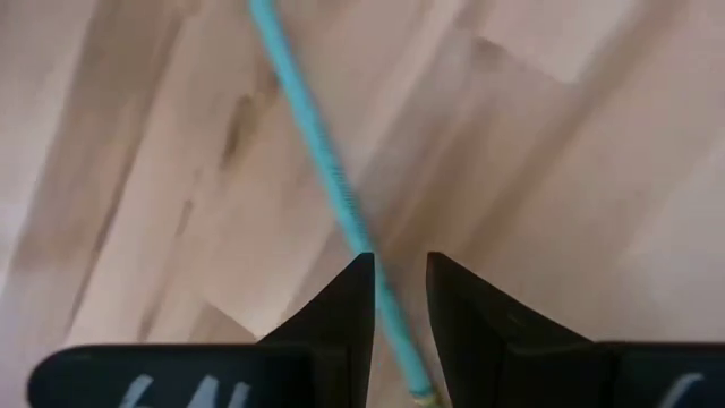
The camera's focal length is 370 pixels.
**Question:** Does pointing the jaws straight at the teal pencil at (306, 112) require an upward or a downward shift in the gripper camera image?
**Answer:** Up

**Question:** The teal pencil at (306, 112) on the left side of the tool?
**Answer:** Yep

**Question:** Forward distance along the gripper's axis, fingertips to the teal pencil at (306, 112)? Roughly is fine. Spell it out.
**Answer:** Four centimetres

